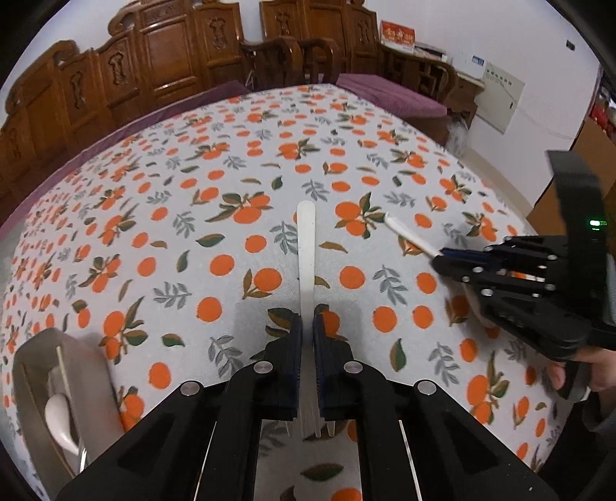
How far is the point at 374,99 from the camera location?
2.183 ft

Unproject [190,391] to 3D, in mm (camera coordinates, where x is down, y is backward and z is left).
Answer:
(44, -64, 40)

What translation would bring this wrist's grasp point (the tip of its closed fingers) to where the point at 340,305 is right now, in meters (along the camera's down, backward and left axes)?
(-0.002, -0.045, -0.025)

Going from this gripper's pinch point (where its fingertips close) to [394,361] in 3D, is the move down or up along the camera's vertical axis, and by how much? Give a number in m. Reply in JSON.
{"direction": "down", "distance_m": 0.037}

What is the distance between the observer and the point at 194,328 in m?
0.160

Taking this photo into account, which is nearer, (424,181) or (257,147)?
(424,181)

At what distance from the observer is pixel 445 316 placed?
172 millimetres

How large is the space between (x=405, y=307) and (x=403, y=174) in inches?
7.24

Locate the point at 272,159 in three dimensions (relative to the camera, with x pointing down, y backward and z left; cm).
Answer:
(-13.0, -27.6, 4.4)

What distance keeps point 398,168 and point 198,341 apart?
299 mm

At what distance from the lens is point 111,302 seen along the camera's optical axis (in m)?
0.164

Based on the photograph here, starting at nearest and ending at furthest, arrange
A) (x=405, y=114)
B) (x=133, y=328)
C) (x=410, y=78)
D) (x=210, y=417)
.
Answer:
1. (x=210, y=417)
2. (x=133, y=328)
3. (x=405, y=114)
4. (x=410, y=78)

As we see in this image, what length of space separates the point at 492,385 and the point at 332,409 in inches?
6.88

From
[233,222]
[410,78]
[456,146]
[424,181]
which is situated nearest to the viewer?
[233,222]

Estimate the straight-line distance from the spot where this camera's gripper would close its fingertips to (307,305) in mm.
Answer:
12

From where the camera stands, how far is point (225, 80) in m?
0.801

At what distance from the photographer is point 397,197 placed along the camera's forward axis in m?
0.246

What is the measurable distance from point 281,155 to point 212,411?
0.287 metres

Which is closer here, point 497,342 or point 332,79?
point 497,342

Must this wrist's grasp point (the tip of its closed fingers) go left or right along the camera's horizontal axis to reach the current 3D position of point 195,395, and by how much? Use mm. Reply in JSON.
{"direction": "left", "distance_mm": 37}

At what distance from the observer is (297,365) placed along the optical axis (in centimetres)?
8.5

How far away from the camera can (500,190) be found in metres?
1.135

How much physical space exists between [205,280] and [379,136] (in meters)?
0.327

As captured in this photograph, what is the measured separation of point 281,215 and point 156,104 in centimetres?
104.1

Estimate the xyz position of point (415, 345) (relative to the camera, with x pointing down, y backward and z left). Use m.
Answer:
(0.063, -0.159, -0.082)

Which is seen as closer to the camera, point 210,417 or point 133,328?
point 210,417

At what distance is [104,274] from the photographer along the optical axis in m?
0.179
